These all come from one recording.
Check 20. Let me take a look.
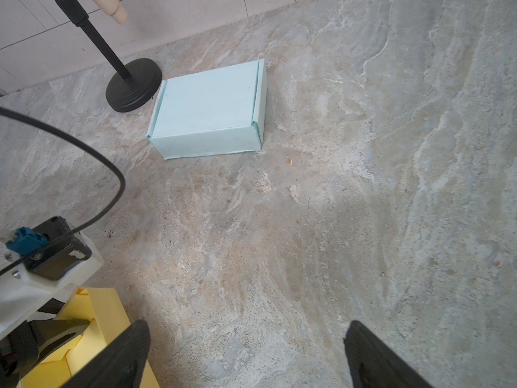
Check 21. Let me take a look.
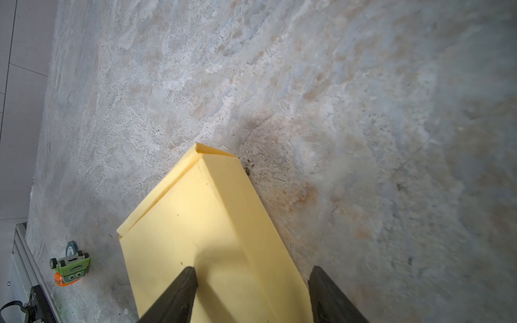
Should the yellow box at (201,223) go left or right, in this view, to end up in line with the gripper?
right
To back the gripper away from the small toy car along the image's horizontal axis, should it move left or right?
right
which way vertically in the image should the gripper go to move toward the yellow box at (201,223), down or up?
up
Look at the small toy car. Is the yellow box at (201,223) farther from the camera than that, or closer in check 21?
closer
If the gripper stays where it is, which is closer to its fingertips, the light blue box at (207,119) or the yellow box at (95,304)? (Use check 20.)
the yellow box
